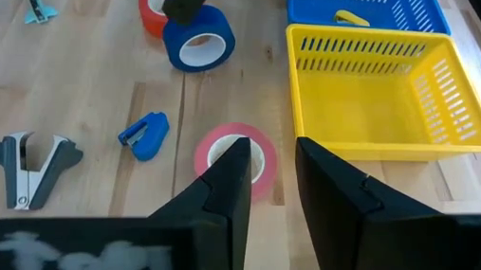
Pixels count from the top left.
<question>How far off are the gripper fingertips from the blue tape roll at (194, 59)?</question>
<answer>19.7 centimeters</answer>
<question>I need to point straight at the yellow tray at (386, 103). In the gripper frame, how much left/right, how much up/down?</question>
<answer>12.2 centimeters right, 5.1 centimeters down</answer>
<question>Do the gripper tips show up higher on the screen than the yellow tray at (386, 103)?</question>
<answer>no</answer>
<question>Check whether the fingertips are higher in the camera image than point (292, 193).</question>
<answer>yes</answer>
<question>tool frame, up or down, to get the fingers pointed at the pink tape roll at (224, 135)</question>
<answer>down</answer>
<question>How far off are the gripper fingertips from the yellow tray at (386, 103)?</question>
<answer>22.8 centimeters</answer>
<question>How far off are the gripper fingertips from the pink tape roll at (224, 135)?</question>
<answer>13.5 centimeters</answer>
